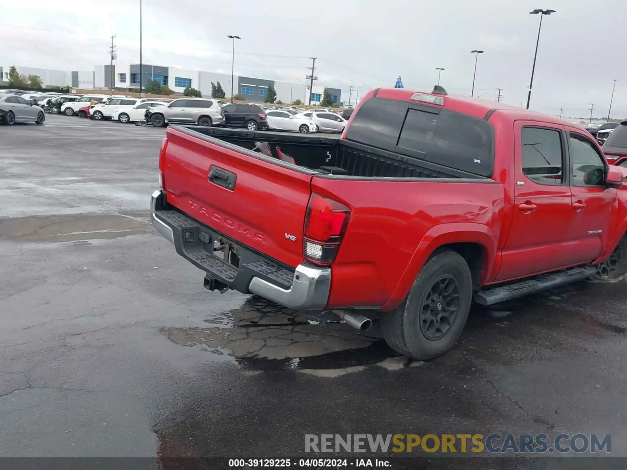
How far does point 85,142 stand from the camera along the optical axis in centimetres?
2078

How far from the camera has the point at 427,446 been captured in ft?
11.0

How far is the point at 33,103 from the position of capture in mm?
37312

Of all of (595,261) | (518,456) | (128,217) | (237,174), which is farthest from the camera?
(128,217)

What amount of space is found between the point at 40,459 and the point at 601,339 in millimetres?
4703

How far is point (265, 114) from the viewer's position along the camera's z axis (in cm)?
3566

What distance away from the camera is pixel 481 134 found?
4.89 meters

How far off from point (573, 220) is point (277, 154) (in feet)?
9.95

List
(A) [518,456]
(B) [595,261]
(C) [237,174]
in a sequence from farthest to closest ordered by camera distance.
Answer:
1. (B) [595,261]
2. (C) [237,174]
3. (A) [518,456]

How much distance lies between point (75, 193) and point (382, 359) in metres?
8.00

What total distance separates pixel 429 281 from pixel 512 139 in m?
1.60

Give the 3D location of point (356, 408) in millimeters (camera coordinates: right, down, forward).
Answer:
(289, 1157, 3691)

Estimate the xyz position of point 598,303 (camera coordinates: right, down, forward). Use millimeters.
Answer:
(3220, 769, 6238)

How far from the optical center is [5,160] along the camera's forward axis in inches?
578

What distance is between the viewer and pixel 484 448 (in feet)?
11.1

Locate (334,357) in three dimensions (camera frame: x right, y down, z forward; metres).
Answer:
(0.17, 0.98, 4.41)

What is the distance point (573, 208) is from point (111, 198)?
7.88 m

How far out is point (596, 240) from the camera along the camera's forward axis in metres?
6.07

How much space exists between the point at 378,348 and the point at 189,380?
5.32 feet

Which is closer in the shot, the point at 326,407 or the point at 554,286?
the point at 326,407

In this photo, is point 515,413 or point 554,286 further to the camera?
point 554,286

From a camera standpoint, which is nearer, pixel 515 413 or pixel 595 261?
pixel 515 413

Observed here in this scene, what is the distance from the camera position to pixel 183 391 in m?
3.74
